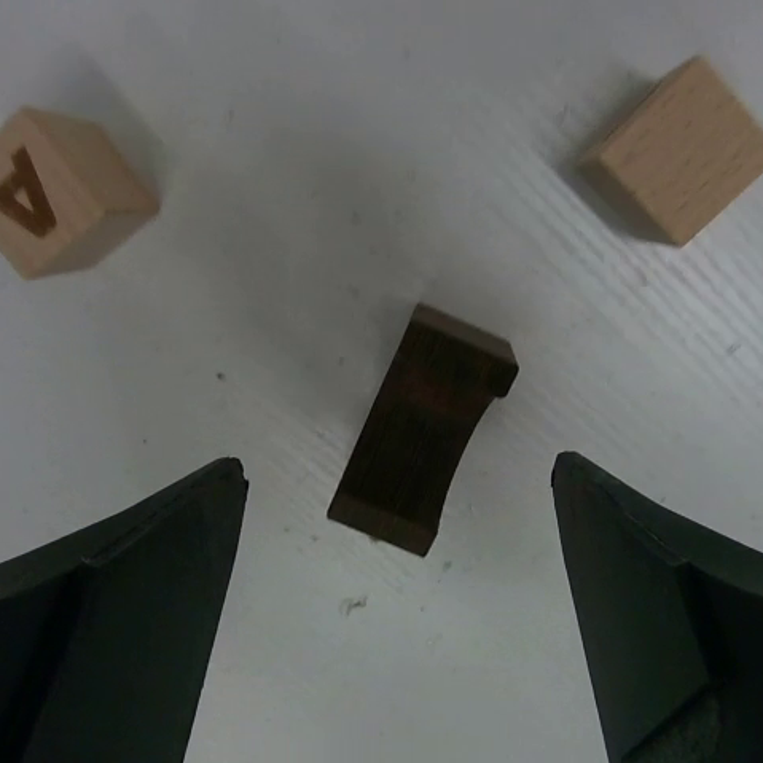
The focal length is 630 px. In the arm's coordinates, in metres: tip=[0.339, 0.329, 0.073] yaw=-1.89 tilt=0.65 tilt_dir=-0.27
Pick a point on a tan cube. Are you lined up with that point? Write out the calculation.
Tan cube: pixel (46, 187)
Where the gripper would land, going straight down: (406, 433)
Error right in the picture ~ -0.084 m
Error up in the picture ~ 0.066 m
Picture right, in the arm's axes = (cos(yaw), sin(yaw)) = (cos(-1.89), sin(-1.89)) = (-0.314, -0.949)
Picture up, in the arm's axes = (-sin(yaw), cos(yaw)) = (0.949, -0.314)
Move = error right * picture right + error up * picture up = -0.084 * (-0.314, -0.949) + 0.066 * (0.949, -0.314) = (0.089, 0.059) m
Goal = tip + move = (0.339, 0.329) + (0.089, 0.059) = (0.428, 0.388) m
Length of the move = sqrt(0.089**2 + 0.059**2) = 0.107 m
Lined up (within 0.02 m)? 0.107 >= 0.02, so no
